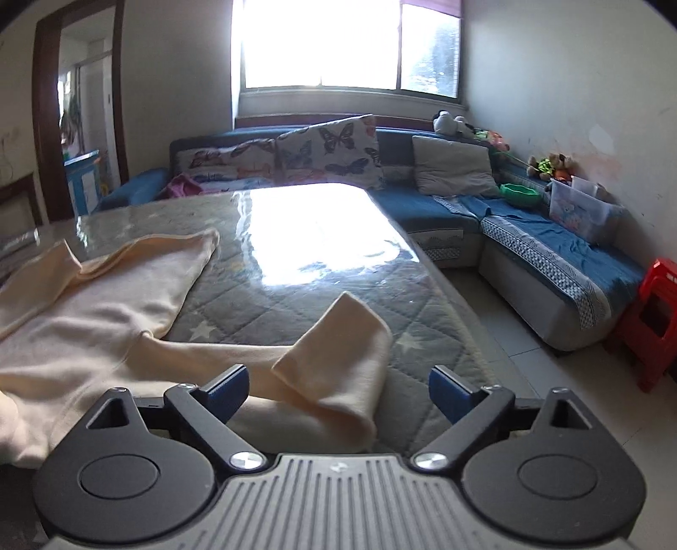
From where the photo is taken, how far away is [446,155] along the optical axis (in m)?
1.817

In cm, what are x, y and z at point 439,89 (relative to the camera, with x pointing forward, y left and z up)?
(241.0, -95.9, 192.4)

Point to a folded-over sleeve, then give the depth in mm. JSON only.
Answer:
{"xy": [338, 364], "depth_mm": 176}

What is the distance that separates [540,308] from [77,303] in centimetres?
144.6

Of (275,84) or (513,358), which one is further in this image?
(275,84)

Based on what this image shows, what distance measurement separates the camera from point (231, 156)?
5.225 feet

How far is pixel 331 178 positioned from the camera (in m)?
1.720

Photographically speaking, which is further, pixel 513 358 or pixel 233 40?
pixel 233 40

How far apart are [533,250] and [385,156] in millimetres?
1107

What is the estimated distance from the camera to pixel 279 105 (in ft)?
7.179

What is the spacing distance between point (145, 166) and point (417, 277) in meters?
2.080

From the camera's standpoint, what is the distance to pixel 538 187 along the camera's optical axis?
159.0 centimetres

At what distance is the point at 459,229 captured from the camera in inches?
57.82

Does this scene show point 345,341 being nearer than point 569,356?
Yes

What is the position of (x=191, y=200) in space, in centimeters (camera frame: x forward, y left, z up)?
(53.6, 27.9, 17.7)

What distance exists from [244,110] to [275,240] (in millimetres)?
2354

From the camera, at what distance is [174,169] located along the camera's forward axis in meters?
1.576

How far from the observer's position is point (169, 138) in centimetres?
162.7
